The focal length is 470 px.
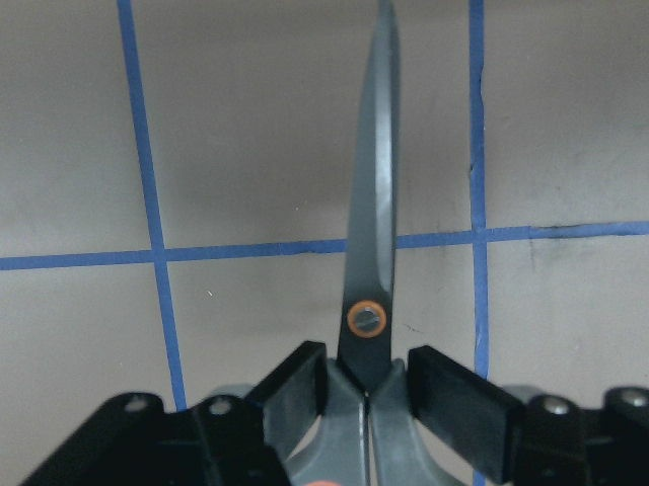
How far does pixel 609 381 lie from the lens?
1.139 feet

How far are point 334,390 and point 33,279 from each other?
0.982ft

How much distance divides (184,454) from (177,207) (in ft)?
0.837

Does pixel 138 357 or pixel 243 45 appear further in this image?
pixel 138 357

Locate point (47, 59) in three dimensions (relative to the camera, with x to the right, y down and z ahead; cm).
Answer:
(-19.6, -12.8, 32.6)

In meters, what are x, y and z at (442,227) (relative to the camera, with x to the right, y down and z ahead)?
(0.081, -0.010, 0.334)

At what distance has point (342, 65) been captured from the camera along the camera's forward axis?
32.7 centimetres

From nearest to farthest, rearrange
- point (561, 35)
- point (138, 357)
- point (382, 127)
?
point (382, 127) < point (561, 35) < point (138, 357)

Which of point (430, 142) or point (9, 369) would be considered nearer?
point (430, 142)

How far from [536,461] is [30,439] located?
1.319 ft

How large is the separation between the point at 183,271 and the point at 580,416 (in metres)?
0.291

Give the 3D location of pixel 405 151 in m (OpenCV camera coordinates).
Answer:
(0.053, -0.063, 0.327)

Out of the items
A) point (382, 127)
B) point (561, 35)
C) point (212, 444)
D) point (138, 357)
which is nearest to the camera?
point (212, 444)

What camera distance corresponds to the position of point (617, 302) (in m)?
0.342

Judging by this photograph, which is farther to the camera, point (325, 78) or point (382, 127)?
point (325, 78)

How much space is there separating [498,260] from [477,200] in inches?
1.83

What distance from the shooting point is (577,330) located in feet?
1.130

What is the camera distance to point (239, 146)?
33.1 cm

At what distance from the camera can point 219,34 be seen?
322 mm

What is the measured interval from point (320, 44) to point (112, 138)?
0.161 m

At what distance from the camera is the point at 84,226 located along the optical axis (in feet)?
1.112

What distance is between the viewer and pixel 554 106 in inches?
12.87

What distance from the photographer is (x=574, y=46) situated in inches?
12.63
